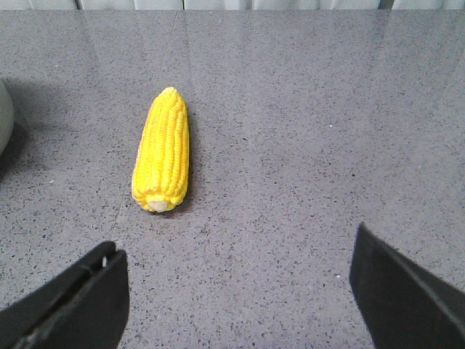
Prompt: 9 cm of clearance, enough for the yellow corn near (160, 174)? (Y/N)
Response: Y

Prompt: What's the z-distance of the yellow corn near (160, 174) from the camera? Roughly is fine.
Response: about 32 cm

